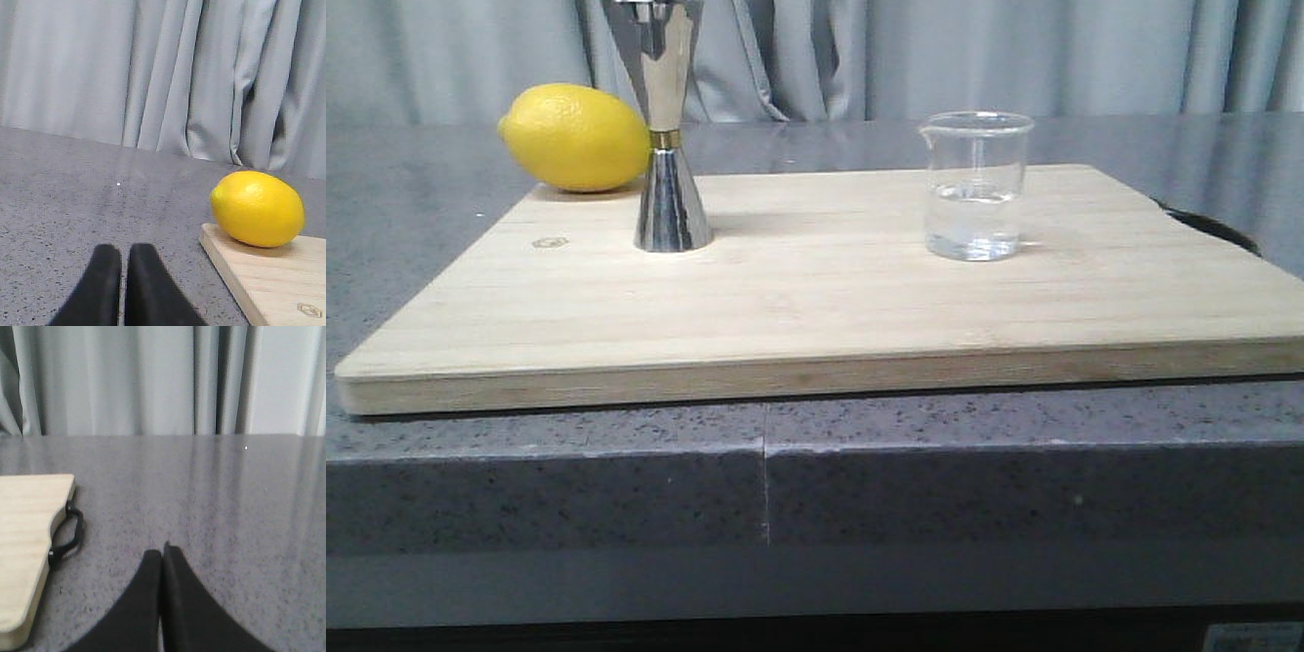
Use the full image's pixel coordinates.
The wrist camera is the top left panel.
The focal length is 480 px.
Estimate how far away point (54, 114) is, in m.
0.77
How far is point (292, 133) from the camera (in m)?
0.79
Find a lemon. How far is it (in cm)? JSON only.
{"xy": [258, 209], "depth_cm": 39.7}
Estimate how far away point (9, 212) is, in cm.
44.9
